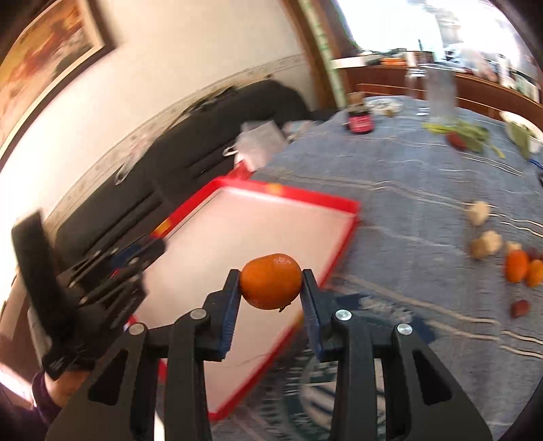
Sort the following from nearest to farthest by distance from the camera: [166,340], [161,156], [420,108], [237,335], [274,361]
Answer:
[166,340]
[274,361]
[237,335]
[420,108]
[161,156]

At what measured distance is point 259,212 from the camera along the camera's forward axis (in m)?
0.300

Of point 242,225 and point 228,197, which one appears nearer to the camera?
point 242,225

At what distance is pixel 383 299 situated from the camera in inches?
6.24

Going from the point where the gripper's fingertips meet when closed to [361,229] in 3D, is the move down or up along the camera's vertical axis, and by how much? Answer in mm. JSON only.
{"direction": "up", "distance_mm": 31}

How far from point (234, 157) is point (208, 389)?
41.76 inches

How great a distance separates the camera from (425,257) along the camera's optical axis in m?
0.165

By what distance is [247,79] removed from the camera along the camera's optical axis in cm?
118.3

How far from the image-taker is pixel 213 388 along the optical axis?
0.463 feet

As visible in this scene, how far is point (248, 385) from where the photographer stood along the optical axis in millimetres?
123

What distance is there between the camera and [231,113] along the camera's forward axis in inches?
40.77

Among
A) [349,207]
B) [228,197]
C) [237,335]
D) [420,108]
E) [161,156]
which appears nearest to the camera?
[237,335]

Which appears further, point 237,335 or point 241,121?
point 241,121

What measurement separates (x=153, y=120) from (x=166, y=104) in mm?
124

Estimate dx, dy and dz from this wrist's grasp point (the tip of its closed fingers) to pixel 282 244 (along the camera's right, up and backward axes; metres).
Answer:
(0.015, 0.013, -0.114)

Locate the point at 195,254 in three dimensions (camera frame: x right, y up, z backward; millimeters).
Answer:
(-102, -42, -275)

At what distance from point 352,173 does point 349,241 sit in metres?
0.138

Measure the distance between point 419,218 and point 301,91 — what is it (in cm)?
156.1

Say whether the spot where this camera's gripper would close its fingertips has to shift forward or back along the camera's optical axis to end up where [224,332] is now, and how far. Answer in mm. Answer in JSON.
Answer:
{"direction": "back", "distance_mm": 56}

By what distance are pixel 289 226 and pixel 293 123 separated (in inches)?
35.85

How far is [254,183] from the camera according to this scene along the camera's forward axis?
1.040 feet

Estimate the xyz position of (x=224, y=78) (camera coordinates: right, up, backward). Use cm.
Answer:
(-29.5, 96.0, -110.6)

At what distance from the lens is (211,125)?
1.007 meters

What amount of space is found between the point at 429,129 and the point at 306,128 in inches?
27.26

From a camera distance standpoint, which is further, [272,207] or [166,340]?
[272,207]

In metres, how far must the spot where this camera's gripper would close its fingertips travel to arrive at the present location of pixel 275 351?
0.060

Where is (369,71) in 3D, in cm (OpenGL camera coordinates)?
(53.4, 81.4, -79.3)
